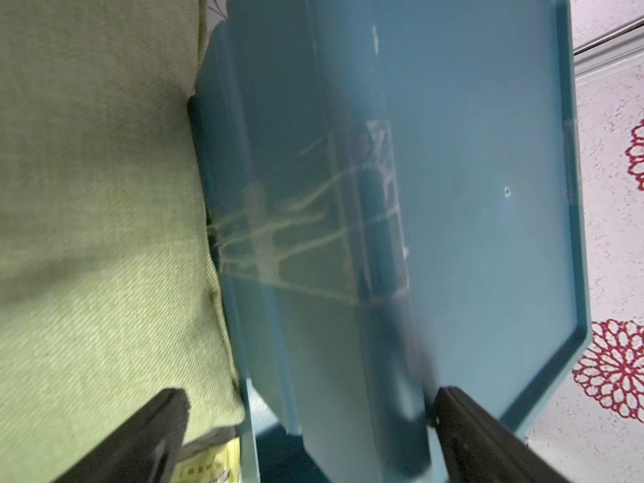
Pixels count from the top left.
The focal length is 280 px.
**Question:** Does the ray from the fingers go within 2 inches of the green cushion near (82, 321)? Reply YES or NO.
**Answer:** NO

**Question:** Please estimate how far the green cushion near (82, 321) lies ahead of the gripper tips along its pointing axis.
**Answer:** Close to 3.4 centimetres.

